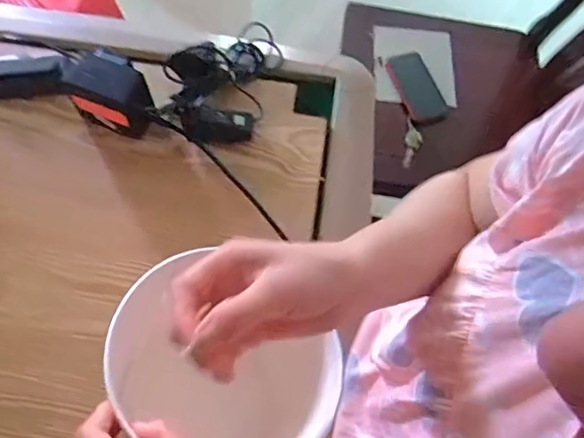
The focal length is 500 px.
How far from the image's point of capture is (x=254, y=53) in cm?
61.2

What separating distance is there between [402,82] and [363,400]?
74.3cm

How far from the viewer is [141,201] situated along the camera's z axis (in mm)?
543

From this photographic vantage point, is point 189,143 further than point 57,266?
Yes

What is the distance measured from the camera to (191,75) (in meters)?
0.57

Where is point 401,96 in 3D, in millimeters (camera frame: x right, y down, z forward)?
(217, -244, 1020)

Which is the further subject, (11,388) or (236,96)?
(236,96)

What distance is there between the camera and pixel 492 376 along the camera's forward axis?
31.0 cm

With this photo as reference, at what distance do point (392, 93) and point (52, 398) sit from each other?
2.691 ft

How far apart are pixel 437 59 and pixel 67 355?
905 mm

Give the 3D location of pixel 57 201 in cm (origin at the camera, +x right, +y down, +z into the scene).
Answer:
(-25.6, -2.0, 53.9)

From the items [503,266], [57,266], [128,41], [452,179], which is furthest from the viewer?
[128,41]

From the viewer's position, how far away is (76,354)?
1.537 feet

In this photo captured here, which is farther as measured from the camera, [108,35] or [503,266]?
[108,35]

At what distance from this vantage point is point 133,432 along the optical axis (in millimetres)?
291

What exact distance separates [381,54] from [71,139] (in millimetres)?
694

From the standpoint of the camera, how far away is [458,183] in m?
0.43

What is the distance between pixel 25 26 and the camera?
2.089 feet

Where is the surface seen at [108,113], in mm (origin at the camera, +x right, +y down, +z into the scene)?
(-196, -113, 531)

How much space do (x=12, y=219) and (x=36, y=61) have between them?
192mm

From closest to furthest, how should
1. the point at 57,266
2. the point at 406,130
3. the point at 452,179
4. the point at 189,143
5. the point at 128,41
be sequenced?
the point at 452,179 → the point at 57,266 → the point at 189,143 → the point at 128,41 → the point at 406,130

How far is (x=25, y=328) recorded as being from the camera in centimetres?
47.6

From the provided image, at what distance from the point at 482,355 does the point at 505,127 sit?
78.0 cm
